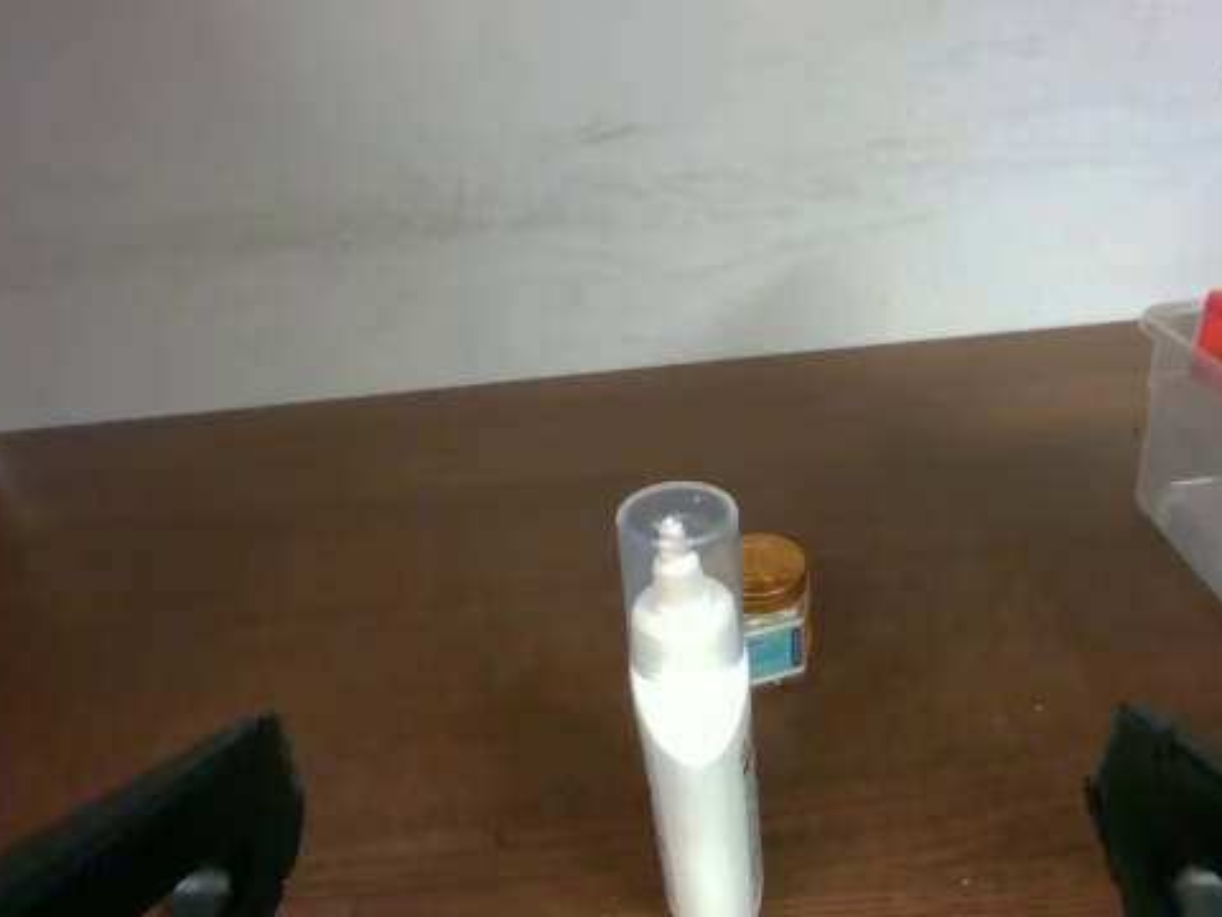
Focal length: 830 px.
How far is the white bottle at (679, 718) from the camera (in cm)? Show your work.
Real size ~ 2.7 cm
Opposite edges: (639, 721), (748, 714)
Size in the image = sqrt((748 - 639)**2 + (721 - 714)**2) = 109 px
Depth = focal length * real size / size in the image = 830 * 2.7 / 109 = 20.6 cm
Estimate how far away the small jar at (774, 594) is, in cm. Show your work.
Real size ~ 5.9 cm
Opposite edges: (772, 537), (779, 682)
Size in the image = sqrt((779 - 772)**2 + (682 - 537)**2) = 145 px
Depth = focal length * real size / size in the image = 830 * 5.9 / 145 = 33.8 cm
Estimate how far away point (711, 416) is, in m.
0.550
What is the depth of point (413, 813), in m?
0.297
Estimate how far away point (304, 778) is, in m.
0.316
